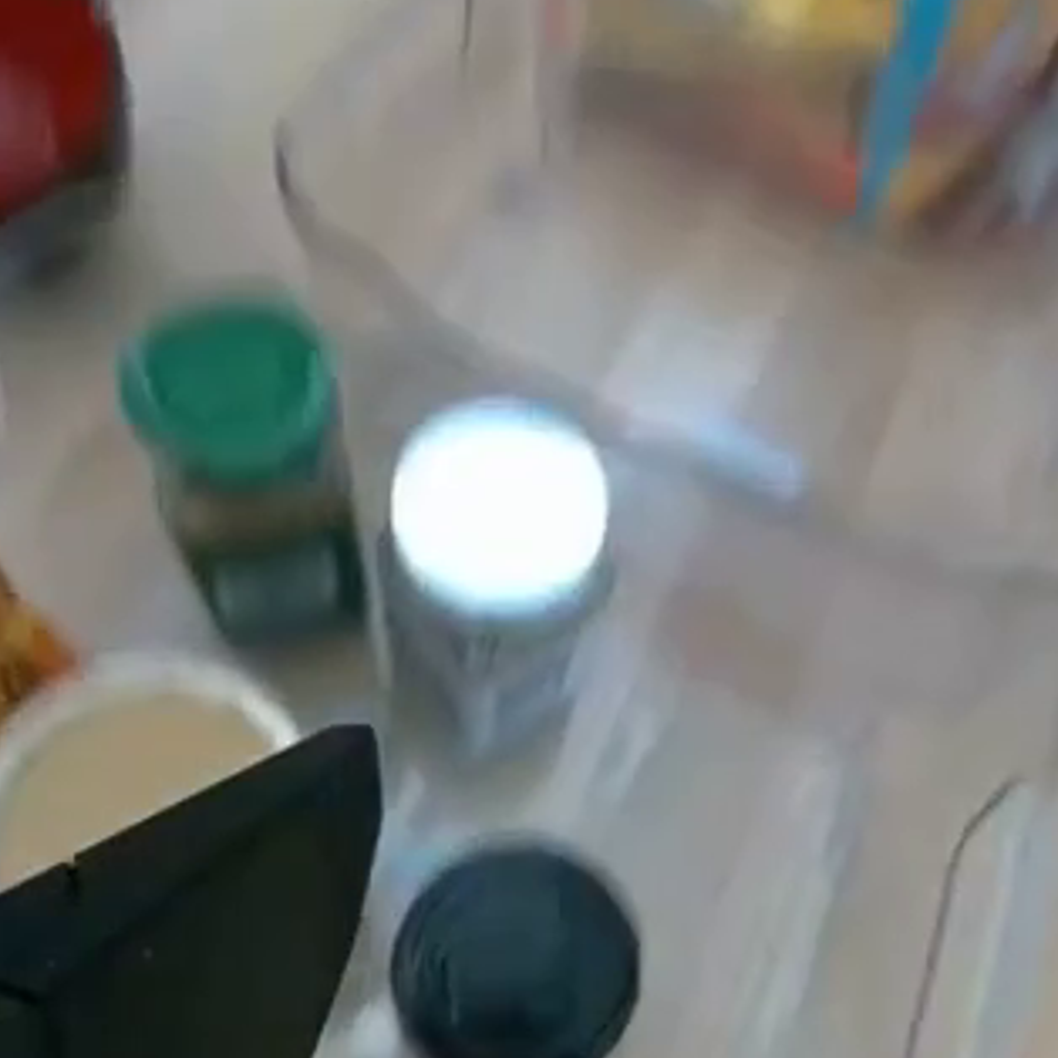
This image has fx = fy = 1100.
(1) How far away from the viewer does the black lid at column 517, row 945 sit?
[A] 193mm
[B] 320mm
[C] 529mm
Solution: [A] 193mm
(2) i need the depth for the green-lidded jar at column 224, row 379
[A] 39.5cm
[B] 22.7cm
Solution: [B] 22.7cm
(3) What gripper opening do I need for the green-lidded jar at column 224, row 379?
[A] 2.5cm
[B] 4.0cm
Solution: [B] 4.0cm
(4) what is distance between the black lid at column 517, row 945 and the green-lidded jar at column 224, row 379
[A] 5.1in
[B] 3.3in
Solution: [A] 5.1in
